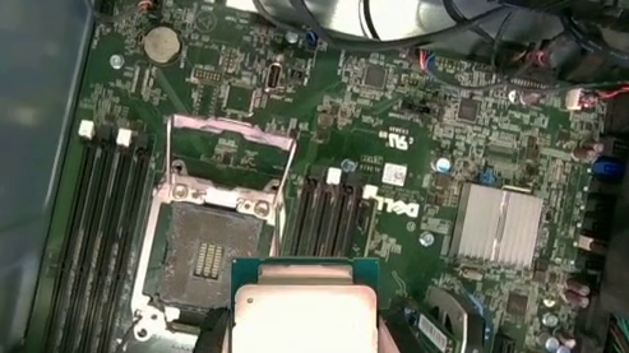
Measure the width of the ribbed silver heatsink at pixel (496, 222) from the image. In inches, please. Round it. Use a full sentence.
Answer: The estimated width of the ribbed silver heatsink at pixel (496, 222) is 2 inches.
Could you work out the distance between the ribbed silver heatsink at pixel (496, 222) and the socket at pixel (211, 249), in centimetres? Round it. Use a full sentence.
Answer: The vector from the ribbed silver heatsink at pixel (496, 222) to the socket at pixel (211, 249) has a length of 16 centimetres.
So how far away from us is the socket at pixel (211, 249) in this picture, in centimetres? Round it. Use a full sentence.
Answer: From the viewpoint of this photo, the socket at pixel (211, 249) is 28 centimetres away.
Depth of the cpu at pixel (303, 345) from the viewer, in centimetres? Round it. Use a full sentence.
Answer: The estimated depth of the cpu at pixel (303, 345) from the camera is 15 centimetres.
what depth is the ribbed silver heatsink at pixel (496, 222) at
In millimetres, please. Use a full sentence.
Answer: The estimated depth of the ribbed silver heatsink at pixel (496, 222) from the camera is 284 millimetres.
